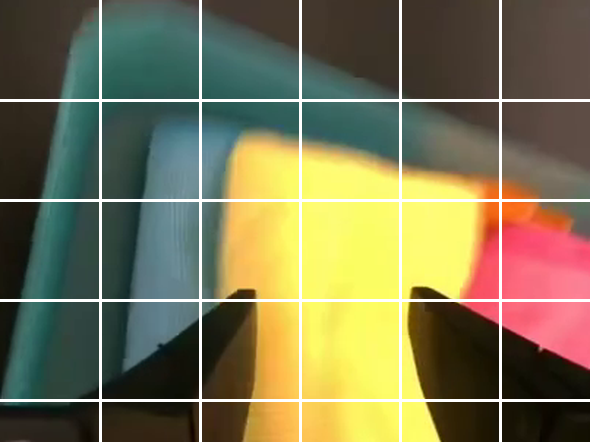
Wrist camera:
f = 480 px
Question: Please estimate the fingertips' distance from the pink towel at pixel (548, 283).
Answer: 0.110 meters

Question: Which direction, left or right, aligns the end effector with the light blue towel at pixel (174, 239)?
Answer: left

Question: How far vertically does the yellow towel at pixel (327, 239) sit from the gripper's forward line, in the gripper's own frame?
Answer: up by 0.005 meters

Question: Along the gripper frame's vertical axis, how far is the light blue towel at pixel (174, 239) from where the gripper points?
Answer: up by 0.002 meters

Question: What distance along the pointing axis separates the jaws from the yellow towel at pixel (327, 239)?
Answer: 0.030 meters

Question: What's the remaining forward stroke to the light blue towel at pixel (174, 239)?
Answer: 0.036 meters

